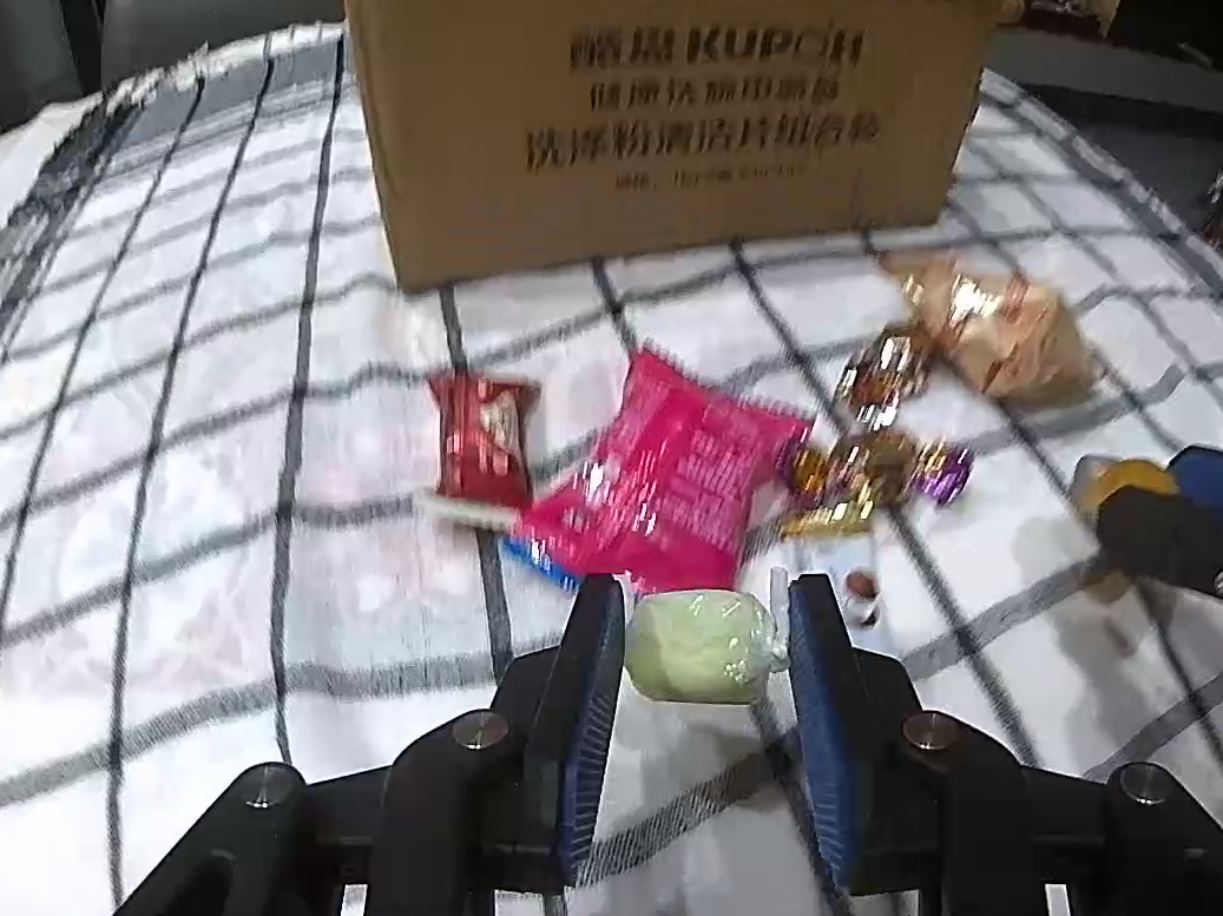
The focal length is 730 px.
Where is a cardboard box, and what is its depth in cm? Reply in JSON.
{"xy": [604, 50], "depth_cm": 20.5}
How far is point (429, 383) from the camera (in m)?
0.209
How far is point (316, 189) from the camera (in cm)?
30.8
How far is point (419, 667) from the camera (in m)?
0.160
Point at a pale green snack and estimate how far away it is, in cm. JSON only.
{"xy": [696, 645], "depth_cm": 13.1}
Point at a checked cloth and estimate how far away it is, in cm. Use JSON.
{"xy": [138, 560], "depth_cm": 16.7}
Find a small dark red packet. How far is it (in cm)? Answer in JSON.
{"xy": [479, 412], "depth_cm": 19.3}
